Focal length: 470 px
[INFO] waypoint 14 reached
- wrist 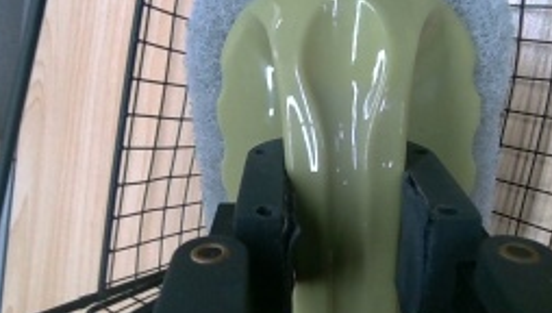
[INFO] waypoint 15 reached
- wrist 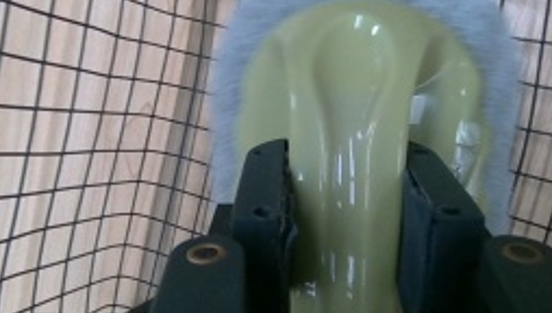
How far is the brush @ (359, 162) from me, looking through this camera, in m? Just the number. 0.086
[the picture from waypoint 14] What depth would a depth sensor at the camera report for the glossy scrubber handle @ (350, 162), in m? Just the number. 0.086
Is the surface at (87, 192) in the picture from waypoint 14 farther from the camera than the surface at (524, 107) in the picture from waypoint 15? yes
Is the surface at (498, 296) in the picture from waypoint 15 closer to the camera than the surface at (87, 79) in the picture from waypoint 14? yes
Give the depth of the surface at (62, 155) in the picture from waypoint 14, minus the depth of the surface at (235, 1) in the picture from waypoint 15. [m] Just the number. 0.145
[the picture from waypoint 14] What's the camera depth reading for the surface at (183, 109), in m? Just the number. 0.262
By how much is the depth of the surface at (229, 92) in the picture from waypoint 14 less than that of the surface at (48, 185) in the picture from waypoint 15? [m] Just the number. 0.112
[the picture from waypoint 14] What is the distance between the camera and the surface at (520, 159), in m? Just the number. 0.174
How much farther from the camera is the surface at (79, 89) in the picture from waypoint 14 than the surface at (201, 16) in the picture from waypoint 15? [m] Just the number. 0.127
